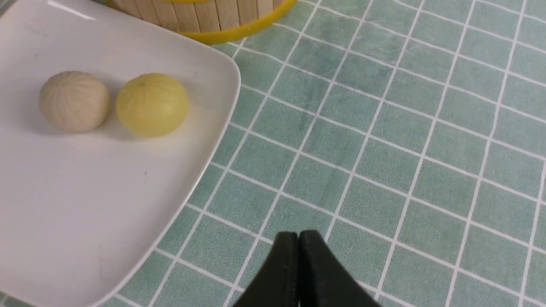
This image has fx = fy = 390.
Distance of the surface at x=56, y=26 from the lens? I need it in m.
0.372 m.

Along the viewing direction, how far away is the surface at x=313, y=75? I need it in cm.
Approximately 36.5 cm.

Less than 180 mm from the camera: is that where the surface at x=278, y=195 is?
No.

